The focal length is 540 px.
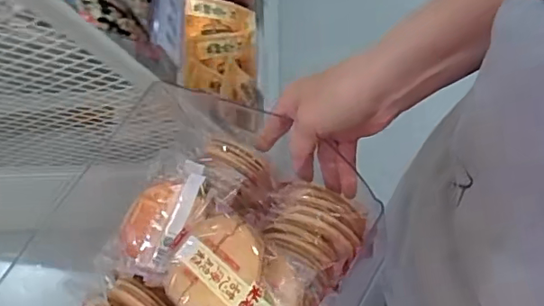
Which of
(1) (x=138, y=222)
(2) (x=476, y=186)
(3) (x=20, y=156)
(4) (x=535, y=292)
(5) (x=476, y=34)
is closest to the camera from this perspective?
(4) (x=535, y=292)

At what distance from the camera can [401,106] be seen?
0.396 metres

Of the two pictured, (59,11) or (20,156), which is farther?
(20,156)

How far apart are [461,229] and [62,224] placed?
3.827 feet

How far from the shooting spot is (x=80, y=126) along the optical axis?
2.516 ft

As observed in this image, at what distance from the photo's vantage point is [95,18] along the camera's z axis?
0.584m

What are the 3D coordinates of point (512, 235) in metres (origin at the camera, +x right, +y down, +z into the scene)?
(0.139, 0.047, 0.299)

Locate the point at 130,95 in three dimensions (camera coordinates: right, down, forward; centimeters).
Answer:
(-16.5, -6.6, 66.0)

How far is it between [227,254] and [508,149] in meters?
0.220

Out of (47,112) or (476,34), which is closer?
(476,34)

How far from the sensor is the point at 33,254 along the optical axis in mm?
1335

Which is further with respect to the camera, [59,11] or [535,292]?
[59,11]

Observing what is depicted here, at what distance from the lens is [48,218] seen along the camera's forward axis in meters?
1.327

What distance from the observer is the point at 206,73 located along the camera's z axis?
30.51 inches

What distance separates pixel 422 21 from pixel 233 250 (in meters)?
0.217

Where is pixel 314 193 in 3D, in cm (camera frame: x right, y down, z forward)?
(3.6, 3.5, 45.5)

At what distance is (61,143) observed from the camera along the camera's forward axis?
2.700 ft

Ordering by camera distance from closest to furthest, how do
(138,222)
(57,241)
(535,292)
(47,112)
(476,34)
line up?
(535,292)
(476,34)
(138,222)
(47,112)
(57,241)

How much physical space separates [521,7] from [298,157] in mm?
194

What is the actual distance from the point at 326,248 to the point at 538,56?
23.3 centimetres

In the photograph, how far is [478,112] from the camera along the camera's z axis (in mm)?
326

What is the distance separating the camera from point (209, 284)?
15.94 inches

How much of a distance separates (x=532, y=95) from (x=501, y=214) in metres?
0.081
